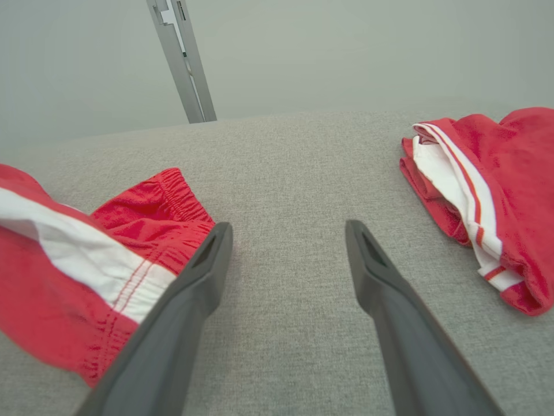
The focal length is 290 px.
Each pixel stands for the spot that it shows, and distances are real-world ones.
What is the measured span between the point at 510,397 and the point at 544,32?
2.590 ft

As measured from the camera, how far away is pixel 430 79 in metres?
0.652

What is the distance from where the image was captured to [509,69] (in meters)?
0.628

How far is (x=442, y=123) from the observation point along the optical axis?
0.877 ft

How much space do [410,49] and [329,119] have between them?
403mm

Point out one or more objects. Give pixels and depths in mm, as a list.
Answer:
- garment [53, 259]: 145 mm

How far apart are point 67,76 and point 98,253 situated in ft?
2.380

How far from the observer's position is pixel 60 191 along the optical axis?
11.90 inches

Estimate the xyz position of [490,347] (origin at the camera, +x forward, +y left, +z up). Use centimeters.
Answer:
(14.7, -11.3, -7.3)

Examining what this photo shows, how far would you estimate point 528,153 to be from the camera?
0.689ft

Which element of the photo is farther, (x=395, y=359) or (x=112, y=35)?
(x=112, y=35)

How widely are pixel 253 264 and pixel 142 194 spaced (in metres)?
0.099

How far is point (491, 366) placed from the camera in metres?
0.141

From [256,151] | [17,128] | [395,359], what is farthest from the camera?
[17,128]

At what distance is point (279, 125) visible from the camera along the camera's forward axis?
37.2 centimetres

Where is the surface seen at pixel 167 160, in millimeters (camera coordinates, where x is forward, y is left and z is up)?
(324, 124, 54)

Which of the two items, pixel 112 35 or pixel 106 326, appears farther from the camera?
pixel 112 35

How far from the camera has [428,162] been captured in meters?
0.230
